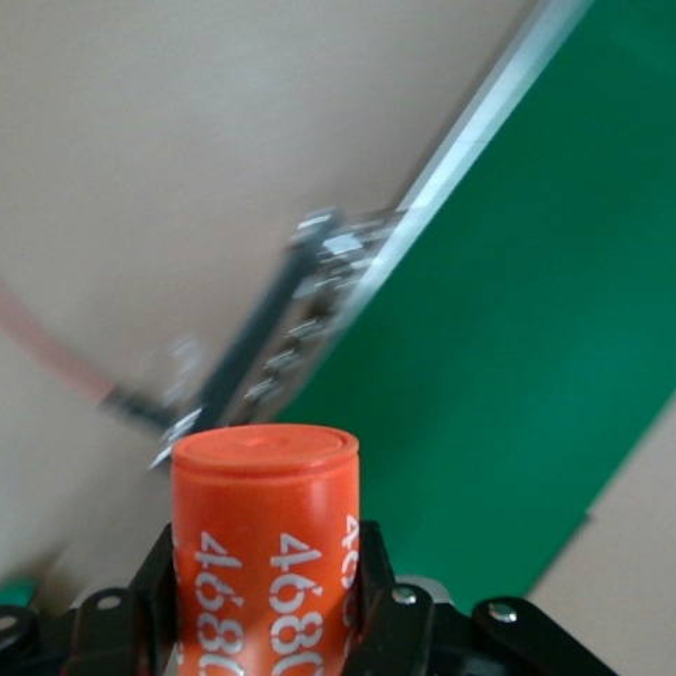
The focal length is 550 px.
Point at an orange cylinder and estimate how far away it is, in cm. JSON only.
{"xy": [266, 493], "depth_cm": 10.8}
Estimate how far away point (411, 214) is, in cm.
20.9
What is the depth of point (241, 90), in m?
0.25
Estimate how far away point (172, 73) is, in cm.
24.2
